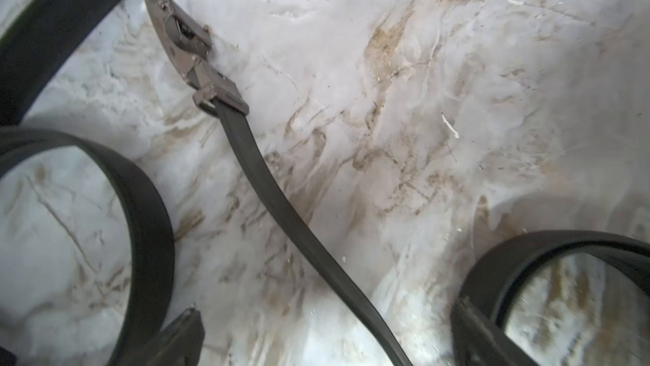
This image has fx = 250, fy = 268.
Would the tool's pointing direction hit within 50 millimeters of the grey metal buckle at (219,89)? no
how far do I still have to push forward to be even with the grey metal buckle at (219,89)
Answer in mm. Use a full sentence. In the pointing direction, the distance still to close between the jaws and the grey metal buckle at (219,89) is 94 millimeters.
